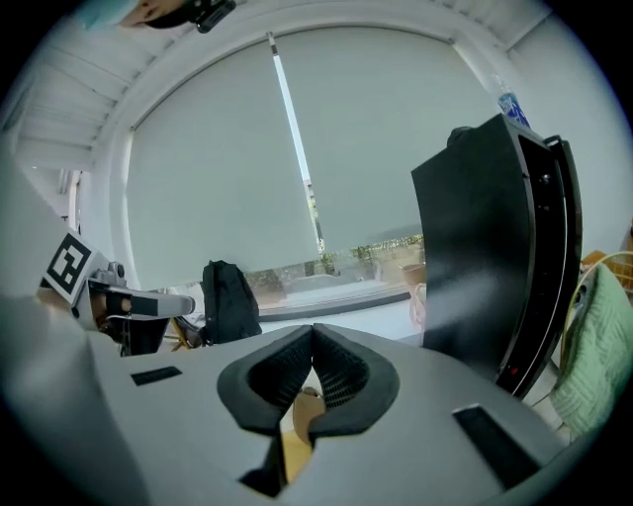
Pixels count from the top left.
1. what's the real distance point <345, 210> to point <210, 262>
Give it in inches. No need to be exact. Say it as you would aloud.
thirty-one inches
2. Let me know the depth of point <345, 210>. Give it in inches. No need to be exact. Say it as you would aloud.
twenty-eight inches
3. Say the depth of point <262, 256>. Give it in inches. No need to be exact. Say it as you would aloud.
thirty-one inches
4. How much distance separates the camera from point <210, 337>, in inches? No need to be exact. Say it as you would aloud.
twenty-six inches
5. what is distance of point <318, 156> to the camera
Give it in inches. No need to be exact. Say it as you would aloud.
twenty-seven inches
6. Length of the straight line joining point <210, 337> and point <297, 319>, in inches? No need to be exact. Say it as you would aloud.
twenty inches
